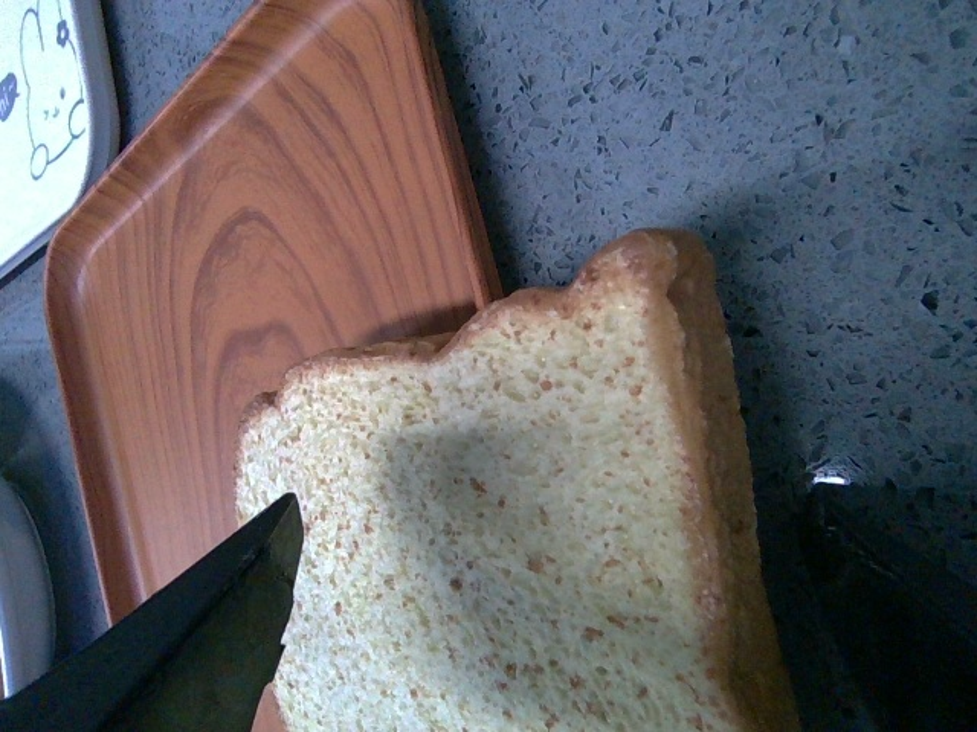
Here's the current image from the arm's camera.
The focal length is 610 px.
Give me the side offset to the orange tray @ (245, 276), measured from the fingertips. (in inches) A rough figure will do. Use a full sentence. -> The left-right offset of the orange tray @ (245, 276) with respect to the end effector is 3 in left.
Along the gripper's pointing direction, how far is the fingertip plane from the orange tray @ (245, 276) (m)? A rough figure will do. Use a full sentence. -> The forward distance from the fingertips along the gripper's axis to the orange tray @ (245, 276) is 0.10 m.
